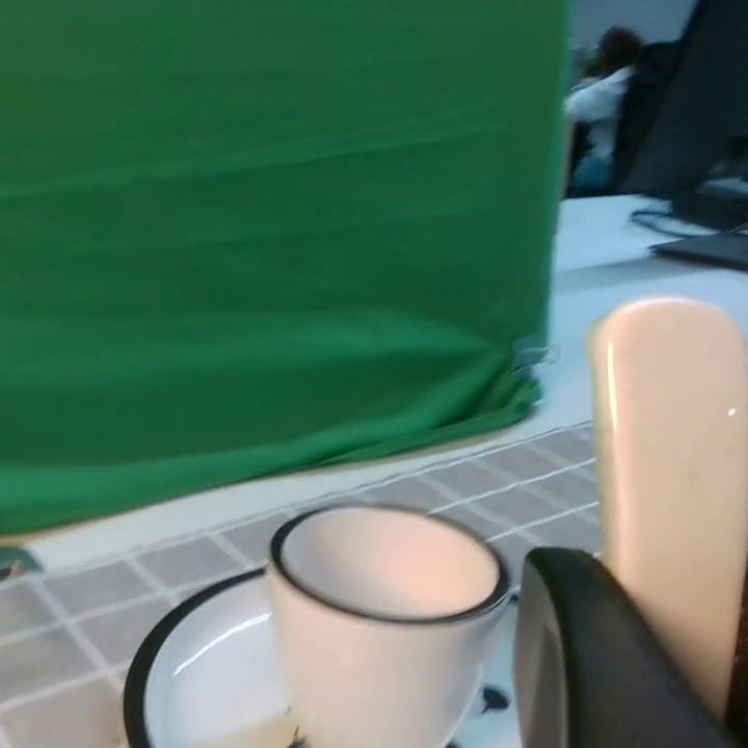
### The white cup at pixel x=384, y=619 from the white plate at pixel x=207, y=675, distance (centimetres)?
about 10.7 cm

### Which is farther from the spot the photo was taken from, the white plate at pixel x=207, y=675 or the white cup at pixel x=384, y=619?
the white plate

